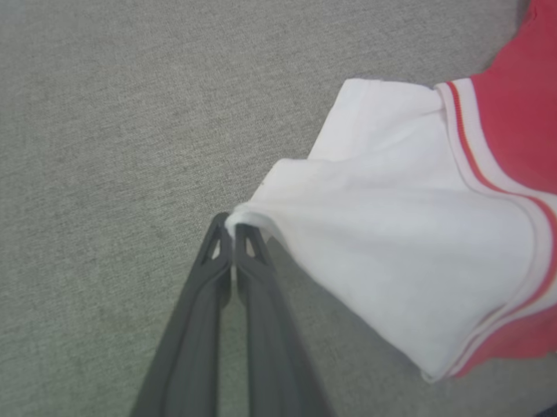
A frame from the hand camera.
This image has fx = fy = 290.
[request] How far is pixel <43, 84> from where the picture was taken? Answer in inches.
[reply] Its depth is about 6.2 in.
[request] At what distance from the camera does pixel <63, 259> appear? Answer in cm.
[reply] 12.0 cm or so.
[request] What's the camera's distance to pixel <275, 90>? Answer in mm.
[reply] 154 mm or so.
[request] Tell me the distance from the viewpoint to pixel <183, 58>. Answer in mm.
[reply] About 162 mm.
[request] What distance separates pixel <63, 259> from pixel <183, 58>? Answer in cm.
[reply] I'd say 12.9 cm.
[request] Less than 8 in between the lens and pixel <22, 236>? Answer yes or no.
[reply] Yes
